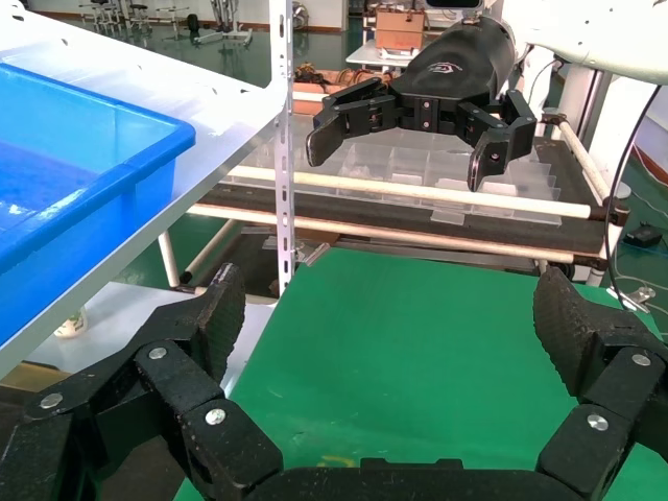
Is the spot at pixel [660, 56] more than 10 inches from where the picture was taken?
Yes
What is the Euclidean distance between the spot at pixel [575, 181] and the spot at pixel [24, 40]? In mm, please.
1118 millimeters
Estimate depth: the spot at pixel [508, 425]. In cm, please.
54 centimeters
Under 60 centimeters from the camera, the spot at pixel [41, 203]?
Yes
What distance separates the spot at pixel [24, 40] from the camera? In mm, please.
628 millimeters
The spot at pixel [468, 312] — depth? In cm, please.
72 centimeters
